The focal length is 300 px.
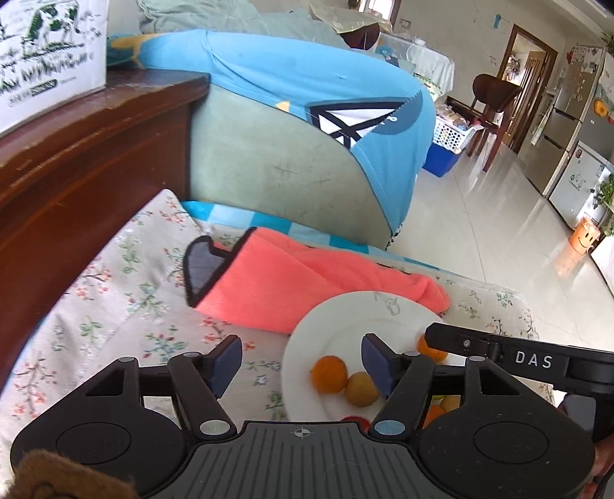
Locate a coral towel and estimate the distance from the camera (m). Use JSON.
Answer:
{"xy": [291, 286], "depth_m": 0.288}

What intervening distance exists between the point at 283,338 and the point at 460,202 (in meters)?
1.504

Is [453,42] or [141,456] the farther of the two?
[453,42]

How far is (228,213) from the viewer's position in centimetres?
40.1

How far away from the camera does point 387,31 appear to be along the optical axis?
5.244 feet

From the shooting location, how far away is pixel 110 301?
0.774 ft

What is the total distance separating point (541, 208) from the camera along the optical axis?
1984mm

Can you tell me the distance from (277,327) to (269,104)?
259 millimetres

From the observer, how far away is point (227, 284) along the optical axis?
0.263 meters

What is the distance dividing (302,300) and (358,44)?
1.957 meters

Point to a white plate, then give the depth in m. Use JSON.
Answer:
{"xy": [339, 320], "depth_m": 0.278}

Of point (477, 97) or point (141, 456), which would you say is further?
point (477, 97)

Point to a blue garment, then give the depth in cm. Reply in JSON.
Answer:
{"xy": [303, 112], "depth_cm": 33.1}

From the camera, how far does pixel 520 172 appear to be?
2.696 meters

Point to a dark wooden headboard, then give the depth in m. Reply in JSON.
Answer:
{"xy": [63, 184], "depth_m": 0.184}

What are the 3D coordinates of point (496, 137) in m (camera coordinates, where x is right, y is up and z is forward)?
(1.522, 0.927, 1.942)

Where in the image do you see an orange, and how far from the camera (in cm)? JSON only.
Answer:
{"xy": [329, 373], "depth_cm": 21.5}

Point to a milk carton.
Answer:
(35, 52)

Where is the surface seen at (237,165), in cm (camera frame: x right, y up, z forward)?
(-9.6, 11.9, 39.9)

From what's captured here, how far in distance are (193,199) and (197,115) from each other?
5.42 inches

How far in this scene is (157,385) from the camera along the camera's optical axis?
0.269 ft

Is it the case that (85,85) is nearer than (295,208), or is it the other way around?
(85,85)

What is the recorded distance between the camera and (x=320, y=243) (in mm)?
394
